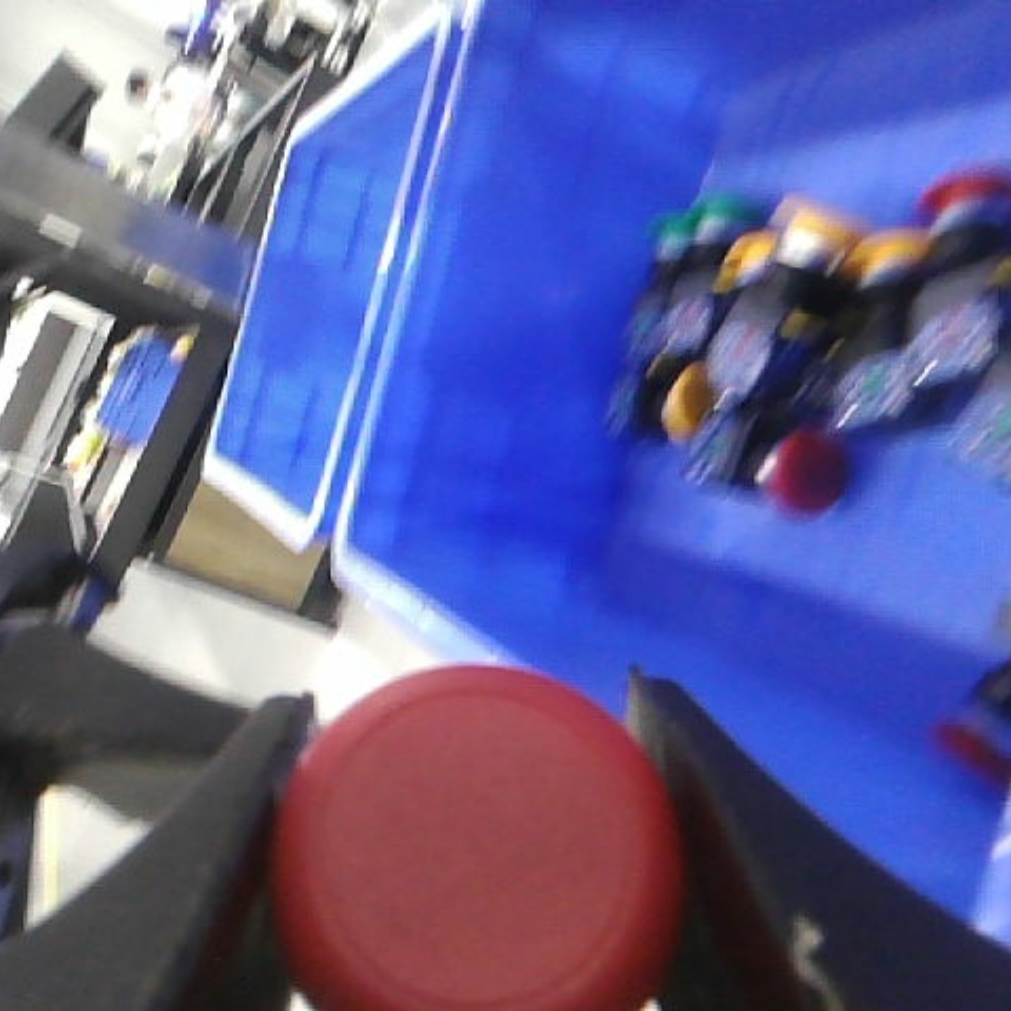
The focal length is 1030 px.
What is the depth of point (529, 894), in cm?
8.5
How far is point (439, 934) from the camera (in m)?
0.082
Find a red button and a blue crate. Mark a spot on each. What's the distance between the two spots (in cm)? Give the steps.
Red button: pixel (479, 847), depth: about 8.7 cm
Blue crate: pixel (304, 359), depth: about 100.6 cm
Offset across the image: about 20.8 cm
Depth offset = 100.6 - 8.7 = 91.9 cm
Straight-line distance = sqrt(offset across the image^2 + depth offset^2) = sqrt(20.8^2 + 91.9^2) = 94.2 cm
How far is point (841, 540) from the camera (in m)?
0.449
